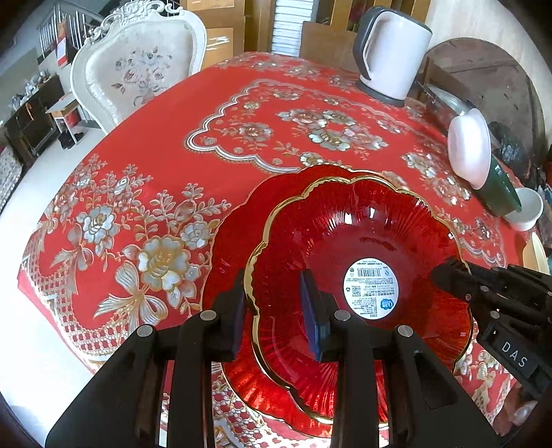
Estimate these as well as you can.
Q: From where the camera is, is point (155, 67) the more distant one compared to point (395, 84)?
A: yep
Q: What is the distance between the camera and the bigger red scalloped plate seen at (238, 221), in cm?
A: 13.8 cm
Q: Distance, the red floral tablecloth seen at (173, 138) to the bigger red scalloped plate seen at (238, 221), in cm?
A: 19.7 cm
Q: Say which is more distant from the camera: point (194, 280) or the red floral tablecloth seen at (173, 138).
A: the red floral tablecloth seen at (173, 138)
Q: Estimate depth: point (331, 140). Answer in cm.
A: 27.0 cm
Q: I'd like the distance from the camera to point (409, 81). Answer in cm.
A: 34.5 cm
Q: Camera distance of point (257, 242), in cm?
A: 13.1 cm
